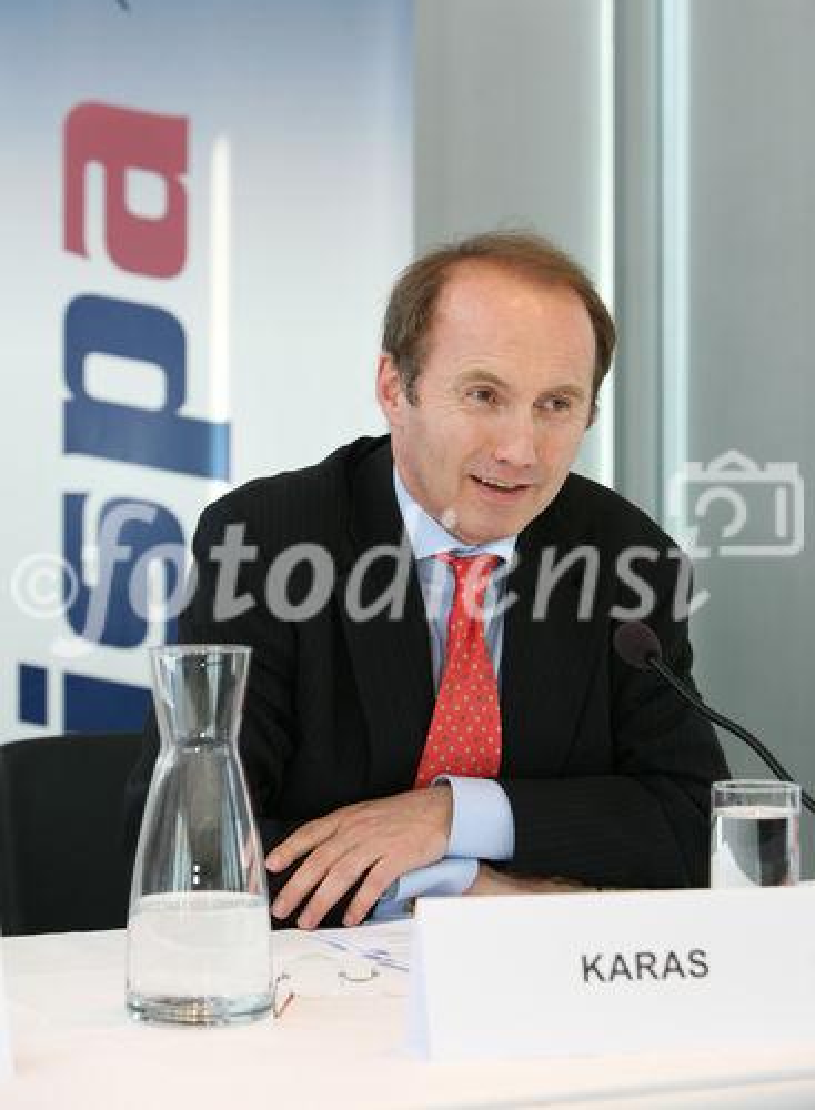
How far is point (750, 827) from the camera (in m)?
4.154
